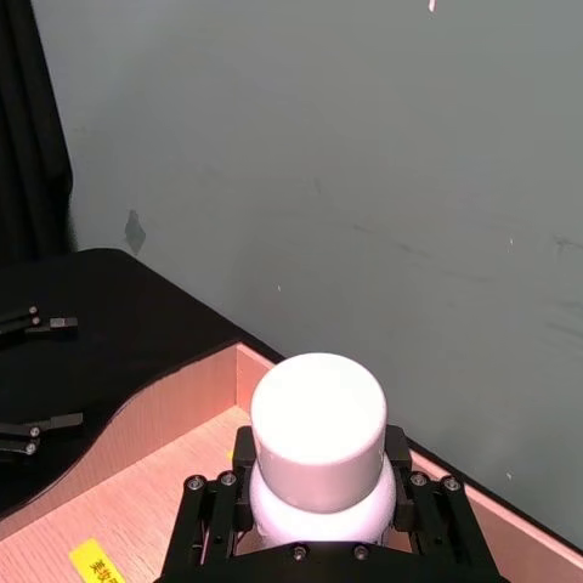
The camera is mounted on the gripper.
Q: Before I do anything, I need to know how wide the white cap seen at x=318, y=412 is.
A: ~32 mm.
Q: What's the distance from my viewpoint to the white cap seen at x=318, y=412?
A: ~122 mm.
